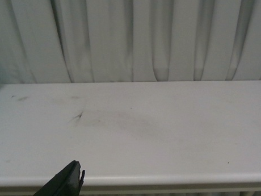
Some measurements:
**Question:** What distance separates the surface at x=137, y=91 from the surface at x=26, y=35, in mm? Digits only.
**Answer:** 369

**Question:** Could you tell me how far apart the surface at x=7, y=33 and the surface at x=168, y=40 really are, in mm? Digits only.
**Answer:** 478

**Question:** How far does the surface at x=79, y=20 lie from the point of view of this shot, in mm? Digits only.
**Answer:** 676

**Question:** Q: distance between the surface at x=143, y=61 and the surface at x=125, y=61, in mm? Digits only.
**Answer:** 57

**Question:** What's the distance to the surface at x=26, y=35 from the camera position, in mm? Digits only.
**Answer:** 695

